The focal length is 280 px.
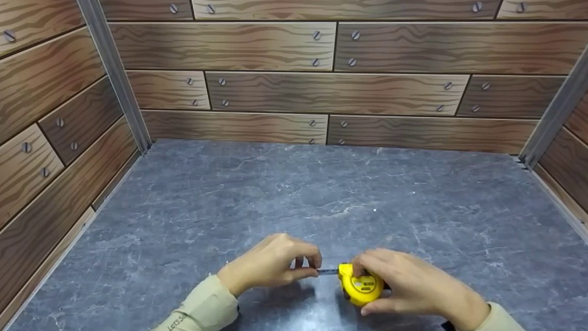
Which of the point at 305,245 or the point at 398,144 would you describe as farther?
the point at 398,144

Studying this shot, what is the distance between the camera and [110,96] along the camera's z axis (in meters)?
0.77

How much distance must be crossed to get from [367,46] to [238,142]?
1.539 feet

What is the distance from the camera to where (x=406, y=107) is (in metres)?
0.80

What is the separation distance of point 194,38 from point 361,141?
560 millimetres

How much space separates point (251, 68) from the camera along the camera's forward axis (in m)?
0.75

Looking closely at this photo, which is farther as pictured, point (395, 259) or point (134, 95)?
point (134, 95)

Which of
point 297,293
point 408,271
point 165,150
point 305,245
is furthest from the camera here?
point 165,150

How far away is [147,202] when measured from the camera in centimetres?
69.7

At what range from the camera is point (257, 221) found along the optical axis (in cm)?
65.7

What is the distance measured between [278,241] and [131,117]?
657 millimetres

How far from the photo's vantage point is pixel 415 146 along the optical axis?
2.919 feet

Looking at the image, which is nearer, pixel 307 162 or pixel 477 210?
pixel 477 210

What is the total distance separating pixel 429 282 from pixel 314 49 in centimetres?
56.7

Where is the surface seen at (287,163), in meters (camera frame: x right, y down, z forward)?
(-0.018, -0.006, 0.816)

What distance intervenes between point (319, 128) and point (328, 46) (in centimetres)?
24.2

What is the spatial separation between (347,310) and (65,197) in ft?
2.20

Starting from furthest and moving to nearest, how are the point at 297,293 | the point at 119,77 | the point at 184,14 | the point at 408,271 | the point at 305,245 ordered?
the point at 119,77 > the point at 184,14 > the point at 297,293 > the point at 305,245 > the point at 408,271

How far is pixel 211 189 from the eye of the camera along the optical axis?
28.93 inches

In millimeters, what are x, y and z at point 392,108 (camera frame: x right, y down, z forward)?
(280, -162, 810)

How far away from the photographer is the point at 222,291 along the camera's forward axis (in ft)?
1.36

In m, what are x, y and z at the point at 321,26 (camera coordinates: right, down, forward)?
(0.068, -0.338, 0.675)

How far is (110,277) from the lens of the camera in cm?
55.0
